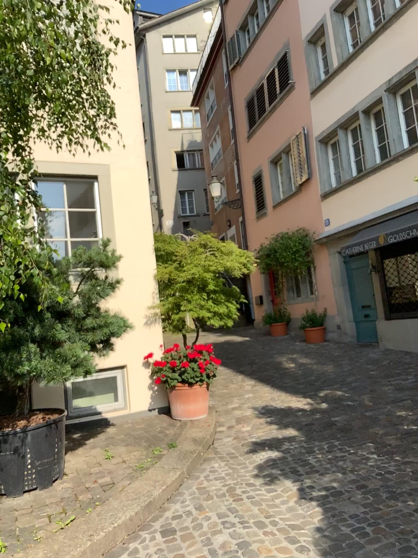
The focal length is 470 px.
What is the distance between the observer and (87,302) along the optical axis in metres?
3.74

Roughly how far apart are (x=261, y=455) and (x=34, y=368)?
6.79 ft

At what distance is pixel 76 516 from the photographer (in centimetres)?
303

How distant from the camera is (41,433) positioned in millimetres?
3561

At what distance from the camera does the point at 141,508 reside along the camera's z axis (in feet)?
10.6

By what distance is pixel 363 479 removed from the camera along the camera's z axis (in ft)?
11.2

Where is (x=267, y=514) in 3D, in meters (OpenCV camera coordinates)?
(0.38, 1.55, 3.05)

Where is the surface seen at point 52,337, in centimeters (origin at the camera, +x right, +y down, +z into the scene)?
(-120, 46, 356)

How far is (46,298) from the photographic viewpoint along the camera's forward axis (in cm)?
352

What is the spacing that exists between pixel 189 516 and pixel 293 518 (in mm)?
695

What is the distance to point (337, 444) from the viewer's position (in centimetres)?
419

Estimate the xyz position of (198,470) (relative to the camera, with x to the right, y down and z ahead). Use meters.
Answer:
(-0.10, 1.60, 3.86)

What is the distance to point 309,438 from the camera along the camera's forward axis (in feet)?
14.6

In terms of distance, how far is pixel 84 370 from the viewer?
3.76 m
